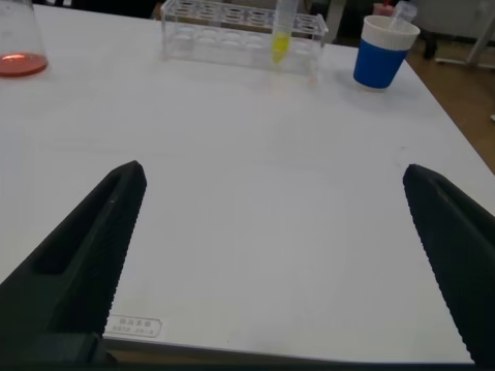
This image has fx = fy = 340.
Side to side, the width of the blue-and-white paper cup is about 2.5 inches.
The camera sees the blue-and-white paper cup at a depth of 17.9 inches.
